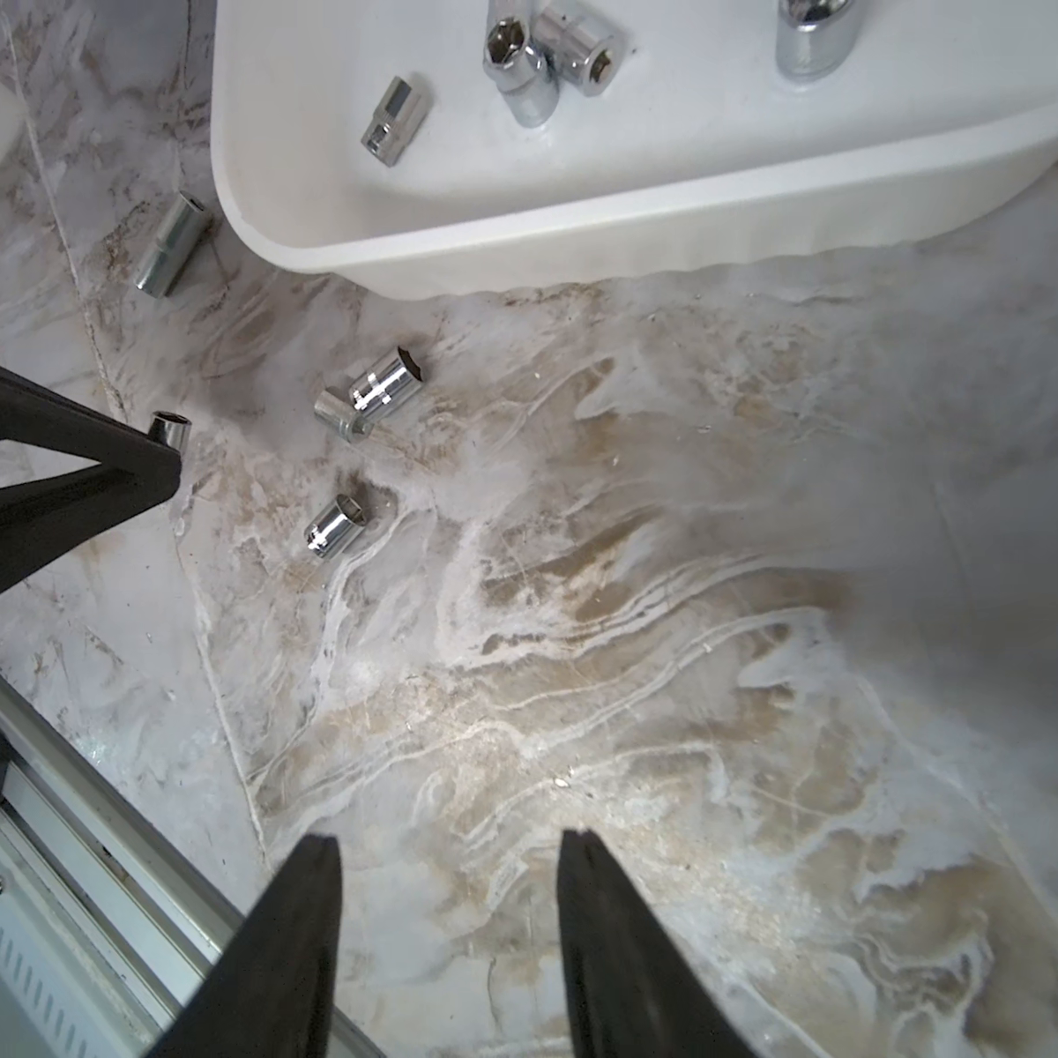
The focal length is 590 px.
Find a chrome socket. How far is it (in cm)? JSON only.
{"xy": [337, 526], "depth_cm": 23.3}
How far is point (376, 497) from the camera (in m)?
0.24
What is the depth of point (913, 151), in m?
0.11
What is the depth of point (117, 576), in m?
0.31
